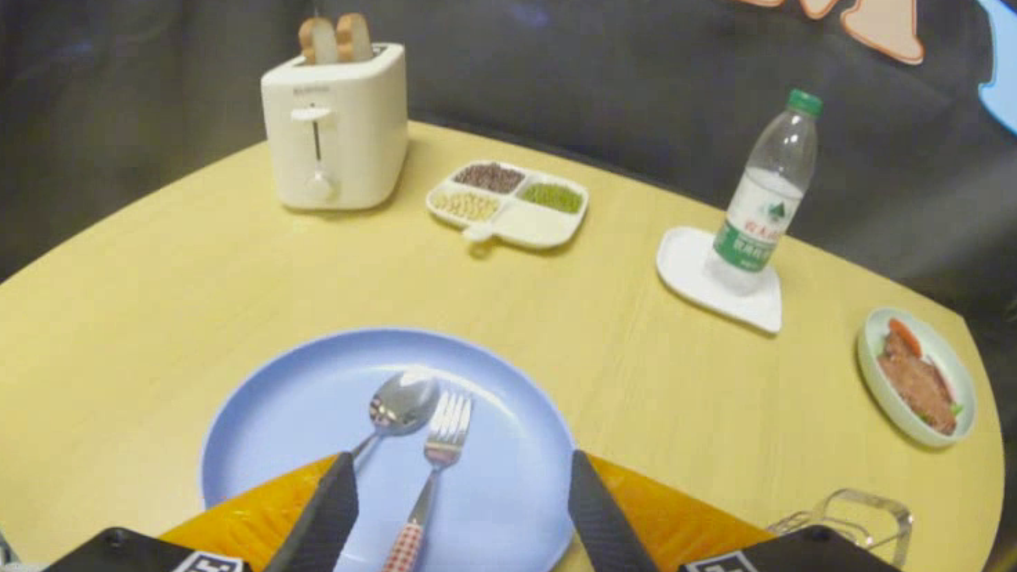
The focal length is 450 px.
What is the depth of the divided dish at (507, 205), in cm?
47.6
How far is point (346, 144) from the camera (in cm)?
39.3
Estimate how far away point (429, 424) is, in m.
0.26
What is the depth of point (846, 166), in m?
0.45
